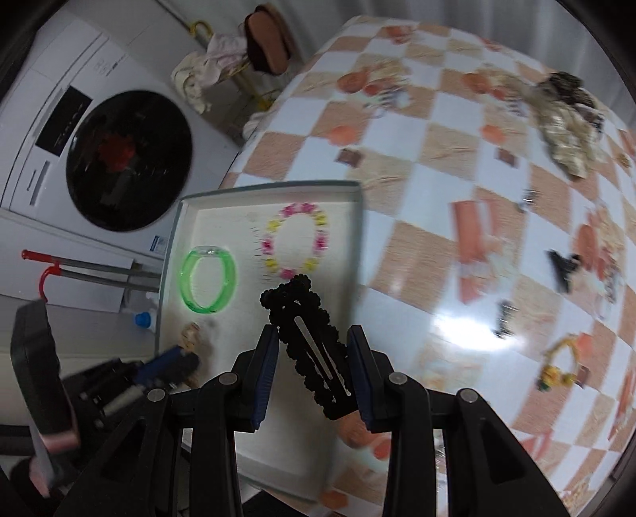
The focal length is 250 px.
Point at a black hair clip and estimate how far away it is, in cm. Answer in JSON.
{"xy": [308, 334], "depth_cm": 12.2}
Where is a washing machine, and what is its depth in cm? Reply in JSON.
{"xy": [140, 137], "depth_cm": 55.8}
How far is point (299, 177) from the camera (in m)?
0.244
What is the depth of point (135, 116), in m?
0.501
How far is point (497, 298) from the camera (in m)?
0.165
